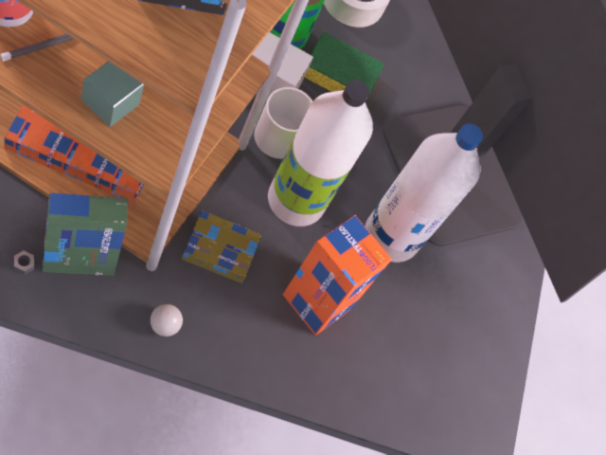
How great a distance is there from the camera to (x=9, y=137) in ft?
5.008

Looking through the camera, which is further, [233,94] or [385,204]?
[385,204]

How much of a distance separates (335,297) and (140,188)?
33.3 centimetres

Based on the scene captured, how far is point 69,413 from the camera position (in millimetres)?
2042

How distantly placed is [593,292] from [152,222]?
1.212 metres

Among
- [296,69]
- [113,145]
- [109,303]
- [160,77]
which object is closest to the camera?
[160,77]

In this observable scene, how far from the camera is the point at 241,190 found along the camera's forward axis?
1631mm

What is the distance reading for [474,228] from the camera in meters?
1.690

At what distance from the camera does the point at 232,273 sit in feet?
5.088

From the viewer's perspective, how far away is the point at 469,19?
1581 millimetres

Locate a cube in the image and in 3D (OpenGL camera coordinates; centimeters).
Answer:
[111, 93], at (-23.0, 16.0, -133.9)

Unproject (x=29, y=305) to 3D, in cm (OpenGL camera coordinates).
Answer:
(-36.2, -10.4, -148.3)

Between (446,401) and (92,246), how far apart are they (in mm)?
539

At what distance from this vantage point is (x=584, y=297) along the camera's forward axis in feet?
7.924

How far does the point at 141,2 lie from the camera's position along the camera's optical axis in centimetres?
121.8

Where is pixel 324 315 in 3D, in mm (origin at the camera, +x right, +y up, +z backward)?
(29, -118, -1508)

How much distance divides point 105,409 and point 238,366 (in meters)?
0.625

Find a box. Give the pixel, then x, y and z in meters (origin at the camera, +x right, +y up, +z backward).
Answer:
(83, 233), at (-0.274, -0.008, -1.397)

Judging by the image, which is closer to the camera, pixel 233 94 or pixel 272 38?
pixel 233 94
